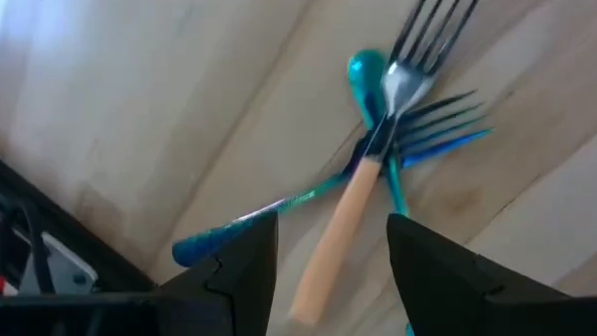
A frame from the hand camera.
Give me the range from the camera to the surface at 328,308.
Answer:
The surface at 328,308 lies at roughly 20.8 cm from the camera.
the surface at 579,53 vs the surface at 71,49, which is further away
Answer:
For the surface at 579,53 versus the surface at 71,49, the deeper object is the surface at 71,49.
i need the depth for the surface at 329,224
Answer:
Judging by eye, the surface at 329,224 is 18.3 cm from the camera.
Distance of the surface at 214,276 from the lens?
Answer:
From where the picture was taken, the surface at 214,276 is about 6.4 cm away.
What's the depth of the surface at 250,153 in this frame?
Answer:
Seen from the camera, the surface at 250,153 lies at a depth of 19.2 cm.
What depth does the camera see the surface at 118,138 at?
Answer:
Judging by eye, the surface at 118,138 is 21.5 cm from the camera.
